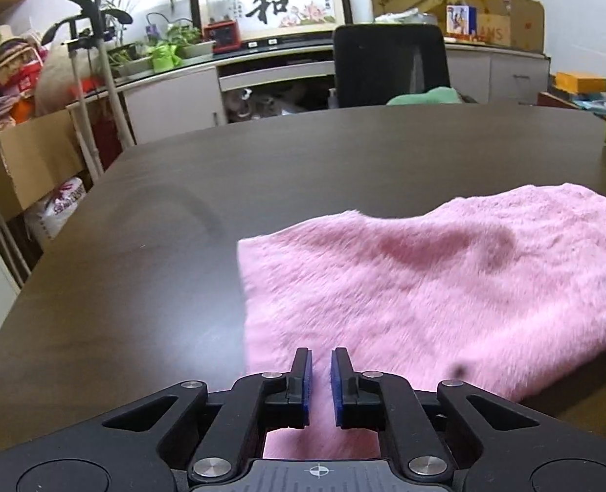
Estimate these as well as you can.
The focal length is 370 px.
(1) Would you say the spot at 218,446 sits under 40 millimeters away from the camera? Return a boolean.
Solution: False
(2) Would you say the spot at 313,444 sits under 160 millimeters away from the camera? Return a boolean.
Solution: True
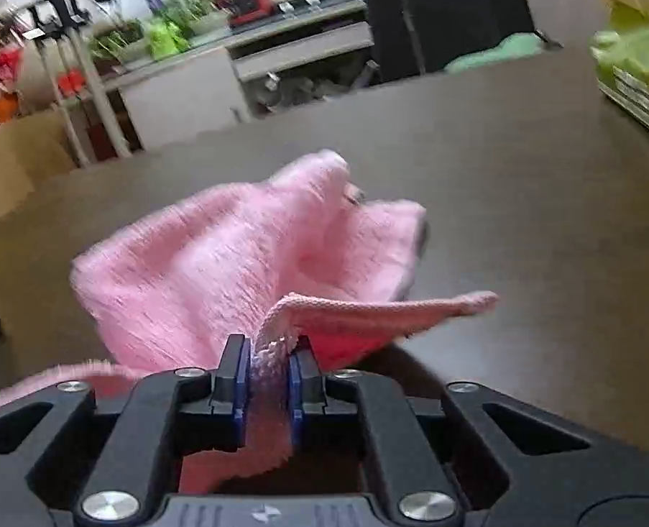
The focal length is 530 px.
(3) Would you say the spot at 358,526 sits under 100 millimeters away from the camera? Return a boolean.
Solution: True
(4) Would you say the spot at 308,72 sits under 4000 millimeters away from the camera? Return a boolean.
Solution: True
